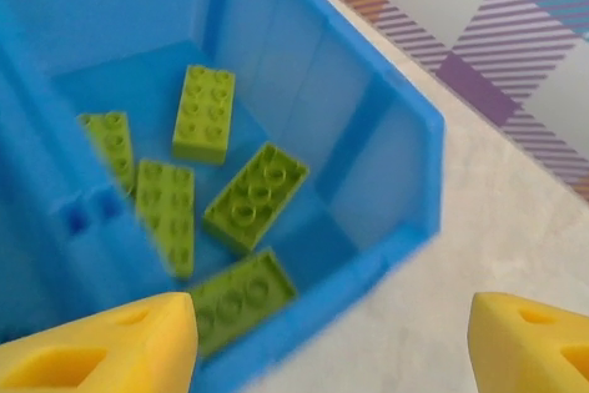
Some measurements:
<question>A gripper heading camera-right to come level with the lime green brick near (201, 135) halts here. Which error is this, stopped short or overshot?</question>
<answer>Overshot</answer>
<question>If the image were mistakenly rotated a full 360 degrees, which side of centre would the lime green brick near (201, 135) land on, right or left?</question>
<answer>Left</answer>
